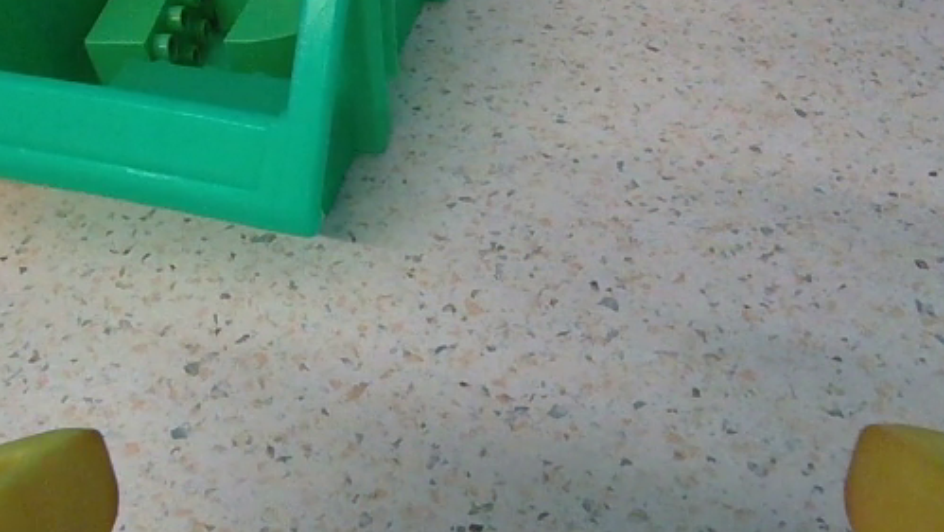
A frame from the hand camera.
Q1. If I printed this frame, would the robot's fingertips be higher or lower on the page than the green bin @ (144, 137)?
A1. In the frame, the robot's fingertips appear lower than the green bin @ (144, 137).

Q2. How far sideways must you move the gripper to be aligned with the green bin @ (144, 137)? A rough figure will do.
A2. About 9 centimetres to the left, I think.

